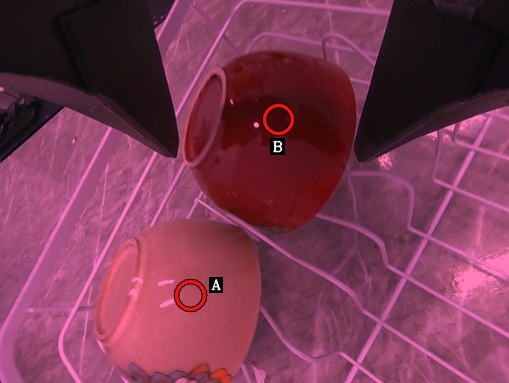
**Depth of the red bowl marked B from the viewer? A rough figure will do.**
Approx. 15 cm

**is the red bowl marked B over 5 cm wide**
Yes

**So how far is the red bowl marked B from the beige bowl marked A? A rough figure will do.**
Approx. 10 cm

